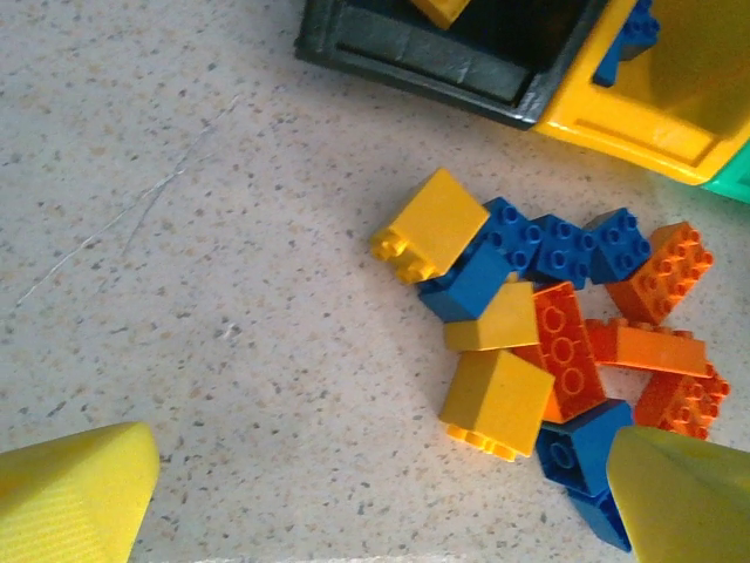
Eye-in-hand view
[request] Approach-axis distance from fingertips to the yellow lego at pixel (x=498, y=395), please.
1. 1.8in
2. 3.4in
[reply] 2
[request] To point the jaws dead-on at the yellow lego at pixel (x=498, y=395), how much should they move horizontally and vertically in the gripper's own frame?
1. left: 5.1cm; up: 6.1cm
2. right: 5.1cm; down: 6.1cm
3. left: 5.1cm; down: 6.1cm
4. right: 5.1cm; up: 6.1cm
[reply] 2
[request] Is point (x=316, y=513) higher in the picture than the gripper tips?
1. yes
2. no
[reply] 2
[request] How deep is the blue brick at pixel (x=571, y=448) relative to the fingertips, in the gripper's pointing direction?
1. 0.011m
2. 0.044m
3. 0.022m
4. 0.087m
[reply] 4
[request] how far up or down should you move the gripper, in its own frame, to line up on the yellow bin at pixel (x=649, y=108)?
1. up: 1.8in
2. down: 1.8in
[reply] 1
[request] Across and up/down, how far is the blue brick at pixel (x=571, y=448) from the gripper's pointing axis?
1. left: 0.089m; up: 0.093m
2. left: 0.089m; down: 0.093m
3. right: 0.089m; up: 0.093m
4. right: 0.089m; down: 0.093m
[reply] 4
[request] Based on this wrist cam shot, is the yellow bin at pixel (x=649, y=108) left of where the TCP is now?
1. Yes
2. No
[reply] 2
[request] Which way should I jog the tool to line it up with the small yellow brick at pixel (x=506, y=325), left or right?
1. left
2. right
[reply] 2
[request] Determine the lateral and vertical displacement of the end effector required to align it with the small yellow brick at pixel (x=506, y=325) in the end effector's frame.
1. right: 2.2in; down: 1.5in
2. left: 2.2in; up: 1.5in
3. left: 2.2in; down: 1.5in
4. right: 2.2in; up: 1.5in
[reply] 1
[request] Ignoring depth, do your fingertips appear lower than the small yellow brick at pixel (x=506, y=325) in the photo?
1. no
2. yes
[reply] 2
